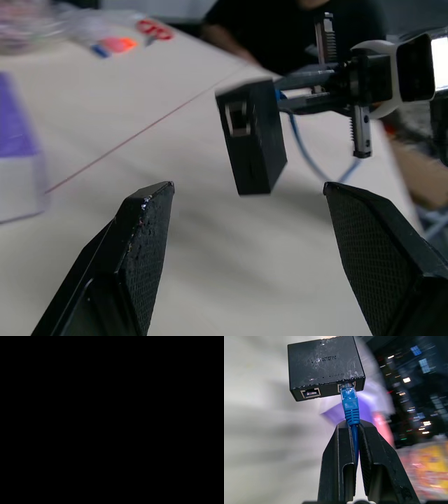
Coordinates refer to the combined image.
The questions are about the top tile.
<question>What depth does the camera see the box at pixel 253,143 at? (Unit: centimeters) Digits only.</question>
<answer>13.9</answer>
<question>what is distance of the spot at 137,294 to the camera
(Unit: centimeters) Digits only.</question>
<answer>6.6</answer>
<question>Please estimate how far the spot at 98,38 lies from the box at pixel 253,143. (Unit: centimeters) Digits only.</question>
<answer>48.1</answer>
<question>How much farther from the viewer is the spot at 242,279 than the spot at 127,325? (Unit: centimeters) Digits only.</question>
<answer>15.4</answer>
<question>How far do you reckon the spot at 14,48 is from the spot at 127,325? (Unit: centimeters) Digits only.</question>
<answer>46.9</answer>
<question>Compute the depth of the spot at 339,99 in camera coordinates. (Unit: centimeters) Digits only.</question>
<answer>21.1</answer>
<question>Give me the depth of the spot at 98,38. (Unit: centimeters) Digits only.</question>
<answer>49.1</answer>
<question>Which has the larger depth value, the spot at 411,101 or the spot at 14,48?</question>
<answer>spot at 14,48</answer>
